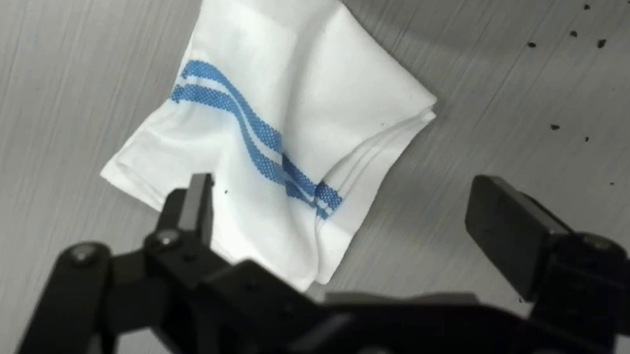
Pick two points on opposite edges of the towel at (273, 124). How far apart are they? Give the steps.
Real size ≈ 13.7 cm
Edge pixels: (180, 65), (377, 191)
Size in the image = sqrt((377 - 180)^2 + (191 - 65)^2) = 234 px
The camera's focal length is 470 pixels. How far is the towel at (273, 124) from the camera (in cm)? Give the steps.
Depth = focal length * real size / size in the image = 470 * 13.7 / 234 = 27.5 cm
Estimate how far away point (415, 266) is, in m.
0.309
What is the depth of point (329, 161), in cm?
26.8
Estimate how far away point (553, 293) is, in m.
0.091
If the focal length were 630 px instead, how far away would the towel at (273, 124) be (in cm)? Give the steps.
Depth = focal length * real size / size in the image = 630 * 13.7 / 234 = 36.9 cm
